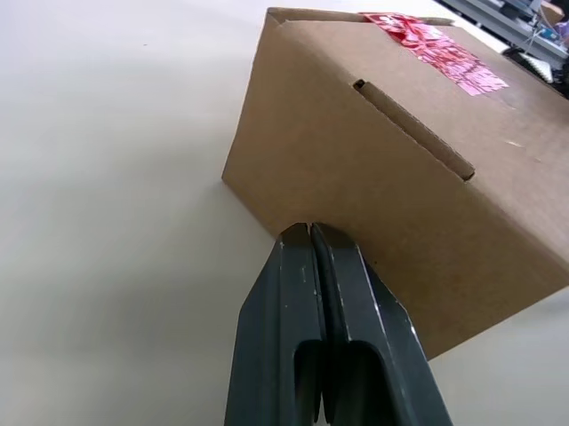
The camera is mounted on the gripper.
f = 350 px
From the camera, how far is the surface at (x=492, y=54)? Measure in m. Approximately 0.16 meters
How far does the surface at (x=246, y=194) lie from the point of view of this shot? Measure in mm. Approximately 120 millimeters
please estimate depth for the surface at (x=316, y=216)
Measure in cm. Approximately 10 centimeters
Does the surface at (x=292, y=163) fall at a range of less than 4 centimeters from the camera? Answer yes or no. No
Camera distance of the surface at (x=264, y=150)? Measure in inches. Approximately 4 inches
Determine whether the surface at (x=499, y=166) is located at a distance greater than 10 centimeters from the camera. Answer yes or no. No
